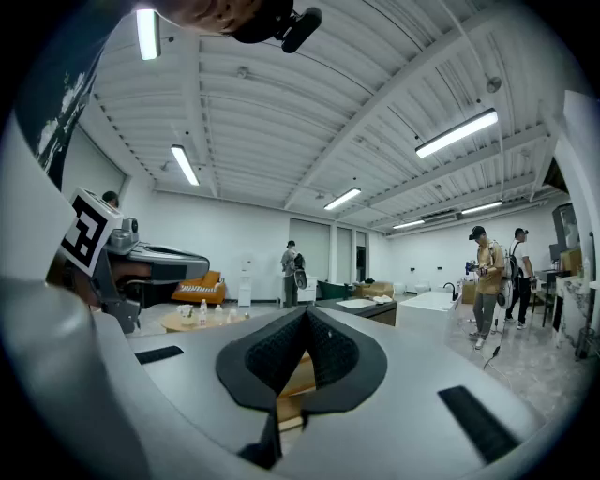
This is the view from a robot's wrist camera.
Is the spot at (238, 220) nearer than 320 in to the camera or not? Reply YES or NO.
YES

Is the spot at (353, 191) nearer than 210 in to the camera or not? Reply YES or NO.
YES

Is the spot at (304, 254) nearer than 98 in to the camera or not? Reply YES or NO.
NO

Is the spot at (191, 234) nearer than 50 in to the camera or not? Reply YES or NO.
NO

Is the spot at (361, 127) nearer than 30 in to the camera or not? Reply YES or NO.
NO

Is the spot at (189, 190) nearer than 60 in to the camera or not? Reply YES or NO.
NO

